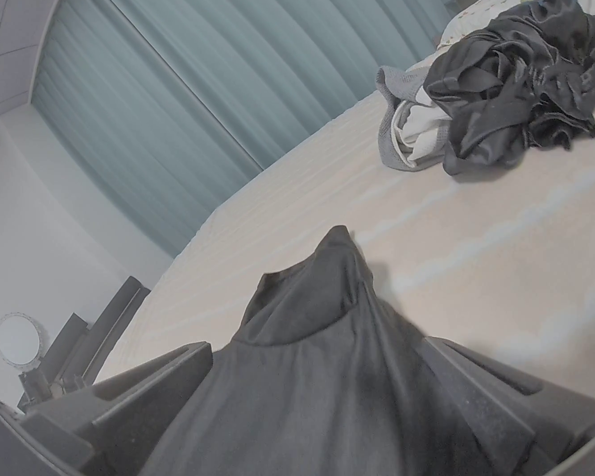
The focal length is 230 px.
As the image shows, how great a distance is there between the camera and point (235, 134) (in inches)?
58.76

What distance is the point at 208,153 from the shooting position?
1.601m

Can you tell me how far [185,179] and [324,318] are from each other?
1.924 m

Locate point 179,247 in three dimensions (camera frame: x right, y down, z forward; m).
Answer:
(-1.222, 0.103, 2.273)

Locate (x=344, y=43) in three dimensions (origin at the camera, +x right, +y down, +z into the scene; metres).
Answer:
(0.252, -1.092, 1.042)

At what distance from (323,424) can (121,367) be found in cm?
70.8

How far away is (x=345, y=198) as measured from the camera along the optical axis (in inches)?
12.83

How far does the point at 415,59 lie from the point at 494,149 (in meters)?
1.390

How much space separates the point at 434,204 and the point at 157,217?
239.7 centimetres

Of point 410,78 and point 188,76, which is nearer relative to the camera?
point 410,78

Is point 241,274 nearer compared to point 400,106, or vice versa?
point 400,106

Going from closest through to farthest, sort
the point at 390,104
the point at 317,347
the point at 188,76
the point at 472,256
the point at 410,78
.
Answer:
the point at 472,256, the point at 317,347, the point at 410,78, the point at 390,104, the point at 188,76

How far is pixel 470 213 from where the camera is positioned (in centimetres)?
15.7

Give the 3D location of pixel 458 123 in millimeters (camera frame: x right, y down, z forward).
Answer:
(146, -103, 167)

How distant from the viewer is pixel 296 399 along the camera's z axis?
14.6cm

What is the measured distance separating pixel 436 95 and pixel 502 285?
0.183 meters

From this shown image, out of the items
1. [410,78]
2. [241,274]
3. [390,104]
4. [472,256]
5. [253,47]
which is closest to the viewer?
[472,256]

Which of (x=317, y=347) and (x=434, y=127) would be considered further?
(x=434, y=127)

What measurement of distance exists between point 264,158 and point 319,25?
913mm

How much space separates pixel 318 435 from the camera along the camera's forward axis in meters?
0.117

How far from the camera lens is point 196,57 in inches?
46.64

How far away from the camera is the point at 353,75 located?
113.8 centimetres

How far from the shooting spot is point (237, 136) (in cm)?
149.8
